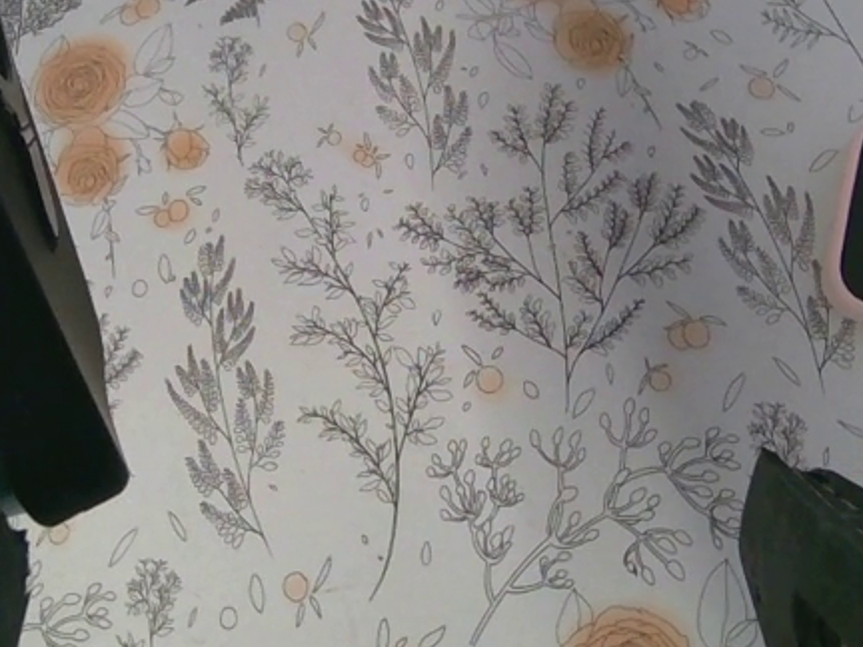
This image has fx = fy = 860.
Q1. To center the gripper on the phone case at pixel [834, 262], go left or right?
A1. right

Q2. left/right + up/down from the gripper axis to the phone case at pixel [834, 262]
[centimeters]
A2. right by 13.9, then down by 5.8

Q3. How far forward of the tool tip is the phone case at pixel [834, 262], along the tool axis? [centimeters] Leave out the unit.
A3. 17.5

